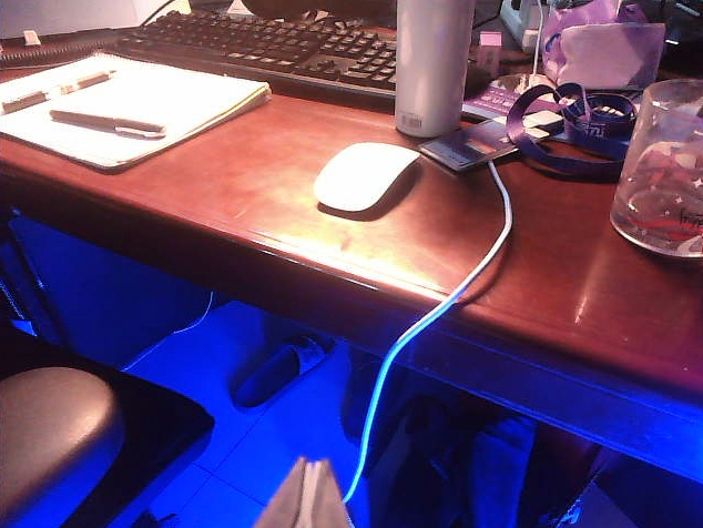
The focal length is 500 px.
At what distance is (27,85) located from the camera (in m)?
0.586

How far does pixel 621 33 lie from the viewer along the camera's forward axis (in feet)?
1.630

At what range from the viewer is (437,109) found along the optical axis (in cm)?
46.2

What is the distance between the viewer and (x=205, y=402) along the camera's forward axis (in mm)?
1163

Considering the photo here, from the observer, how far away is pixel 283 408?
1.141 metres

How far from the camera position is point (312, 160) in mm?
447

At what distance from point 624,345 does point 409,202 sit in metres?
0.181

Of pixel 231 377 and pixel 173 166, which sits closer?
pixel 173 166

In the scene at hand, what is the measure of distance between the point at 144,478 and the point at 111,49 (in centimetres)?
55.7

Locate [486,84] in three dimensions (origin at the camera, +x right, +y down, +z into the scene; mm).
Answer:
(151, -200, 562)

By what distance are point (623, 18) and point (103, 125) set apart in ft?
1.720

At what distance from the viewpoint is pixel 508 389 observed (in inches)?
11.51

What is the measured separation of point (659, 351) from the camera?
25.7 cm

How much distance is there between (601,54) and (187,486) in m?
1.003

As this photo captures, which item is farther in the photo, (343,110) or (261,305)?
(343,110)

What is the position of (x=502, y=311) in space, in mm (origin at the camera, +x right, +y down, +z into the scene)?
(86, 27, 285)

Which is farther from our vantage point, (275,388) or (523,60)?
(275,388)
